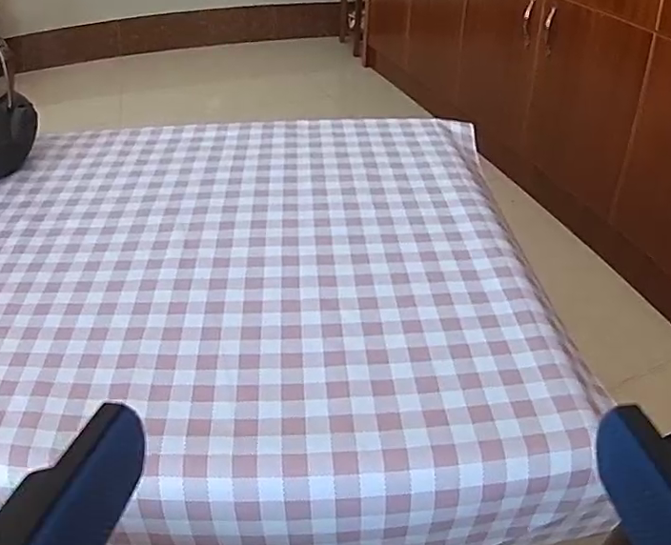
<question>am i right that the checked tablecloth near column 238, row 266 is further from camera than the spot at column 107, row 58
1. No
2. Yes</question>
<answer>1. No</answer>
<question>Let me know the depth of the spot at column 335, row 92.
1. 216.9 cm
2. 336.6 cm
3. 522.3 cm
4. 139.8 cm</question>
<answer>1. 216.9 cm</answer>
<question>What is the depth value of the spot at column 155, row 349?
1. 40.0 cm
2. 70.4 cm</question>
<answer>1. 40.0 cm</answer>
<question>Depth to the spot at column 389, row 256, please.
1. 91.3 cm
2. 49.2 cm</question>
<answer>2. 49.2 cm</answer>
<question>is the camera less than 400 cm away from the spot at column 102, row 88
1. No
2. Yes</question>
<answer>2. Yes</answer>
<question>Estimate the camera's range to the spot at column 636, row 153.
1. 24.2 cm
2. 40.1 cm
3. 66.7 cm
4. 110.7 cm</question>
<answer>4. 110.7 cm</answer>
